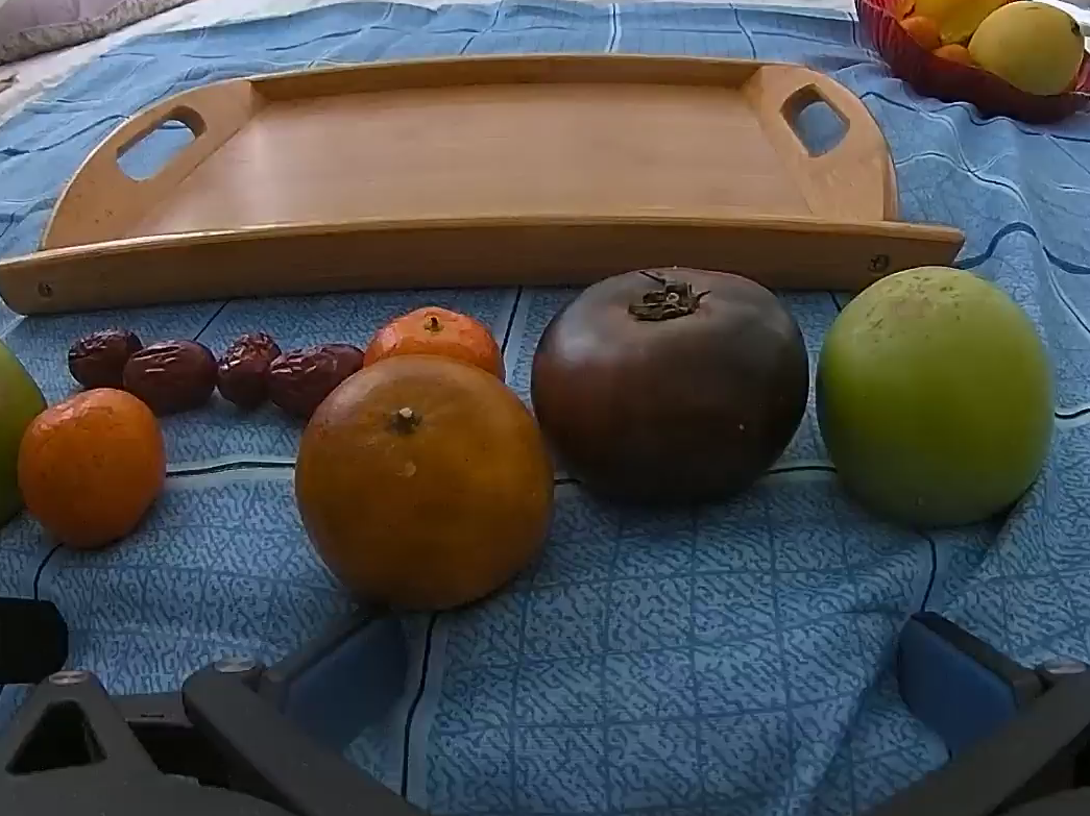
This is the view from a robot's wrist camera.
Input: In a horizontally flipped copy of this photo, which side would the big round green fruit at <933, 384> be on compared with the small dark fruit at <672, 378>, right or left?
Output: left
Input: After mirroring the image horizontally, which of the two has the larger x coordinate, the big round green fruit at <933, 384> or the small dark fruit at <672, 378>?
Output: the small dark fruit
